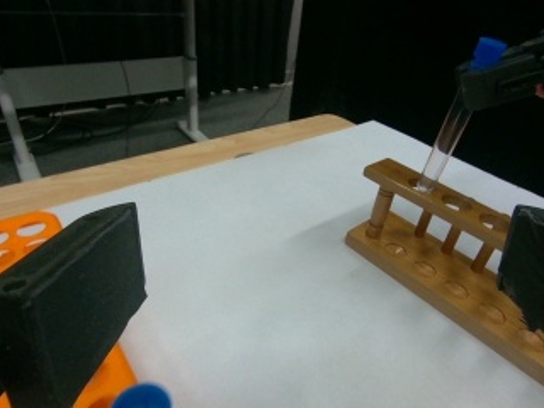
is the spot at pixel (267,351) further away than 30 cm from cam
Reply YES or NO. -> NO
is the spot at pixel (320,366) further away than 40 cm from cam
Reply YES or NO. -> NO
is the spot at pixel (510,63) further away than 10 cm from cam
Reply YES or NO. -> YES
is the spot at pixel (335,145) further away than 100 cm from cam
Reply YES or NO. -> NO
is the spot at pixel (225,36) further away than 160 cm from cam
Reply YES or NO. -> YES
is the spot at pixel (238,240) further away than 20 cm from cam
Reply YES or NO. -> YES
